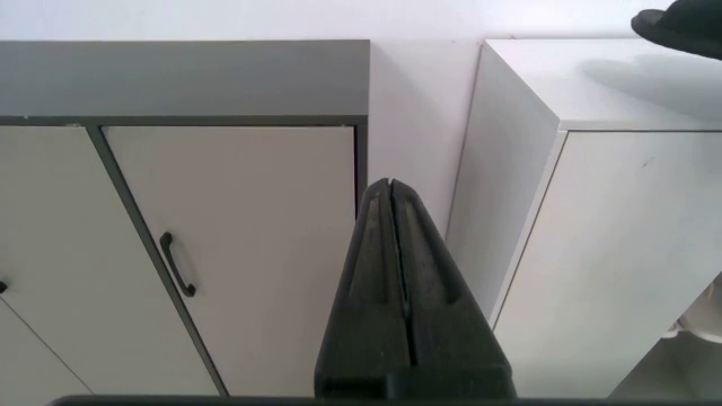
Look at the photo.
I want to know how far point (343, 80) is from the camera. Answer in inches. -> 17.1 inches.
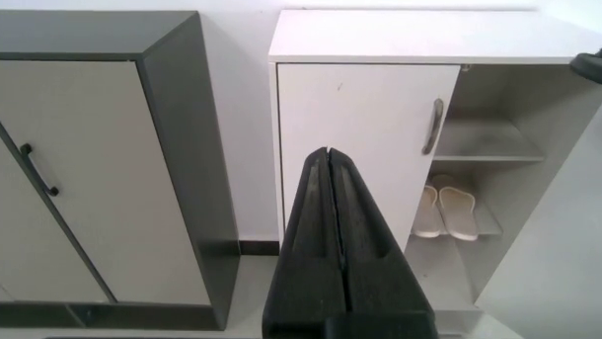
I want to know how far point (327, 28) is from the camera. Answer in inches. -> 22.6 inches.
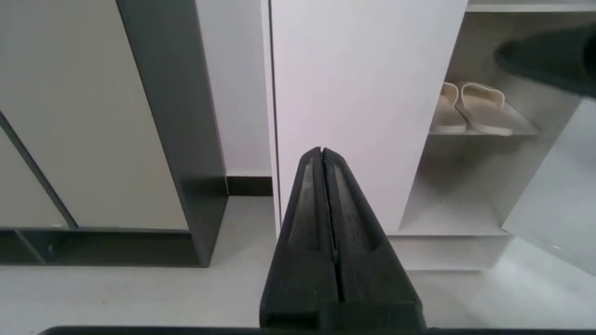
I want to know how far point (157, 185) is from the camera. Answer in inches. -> 24.2 inches.
